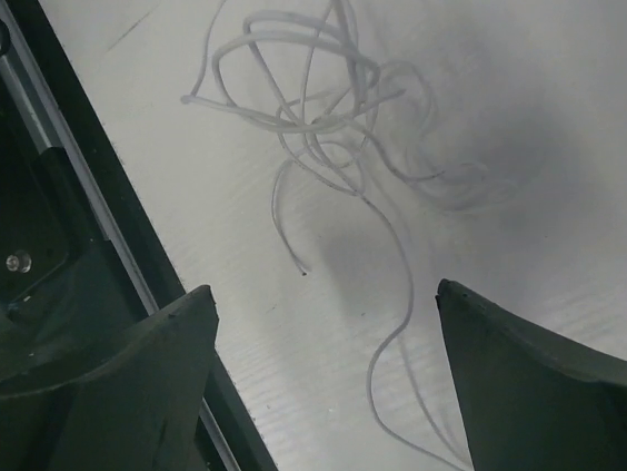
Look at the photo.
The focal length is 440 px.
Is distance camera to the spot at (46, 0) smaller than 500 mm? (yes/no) yes
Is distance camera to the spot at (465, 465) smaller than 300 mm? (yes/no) yes
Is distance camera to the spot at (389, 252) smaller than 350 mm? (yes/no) yes
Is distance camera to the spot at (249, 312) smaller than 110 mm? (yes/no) no
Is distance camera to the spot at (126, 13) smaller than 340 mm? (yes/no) yes
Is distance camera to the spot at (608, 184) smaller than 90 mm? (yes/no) no
